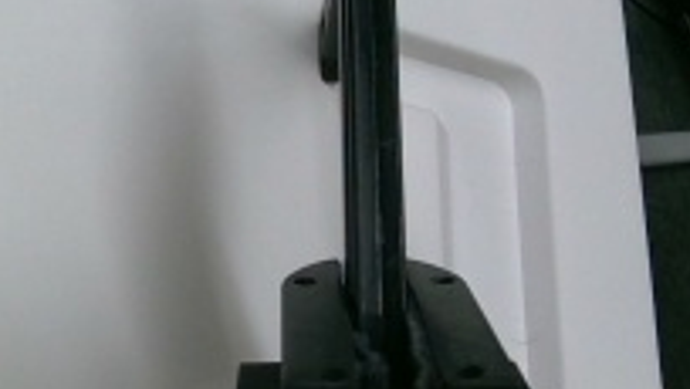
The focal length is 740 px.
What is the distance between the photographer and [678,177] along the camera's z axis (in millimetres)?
1621

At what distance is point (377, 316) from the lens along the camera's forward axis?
9.3 centimetres

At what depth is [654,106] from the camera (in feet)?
5.43

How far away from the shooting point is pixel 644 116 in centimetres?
162.6

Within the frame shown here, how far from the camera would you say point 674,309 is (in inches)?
58.39

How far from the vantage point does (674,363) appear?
1.43 meters
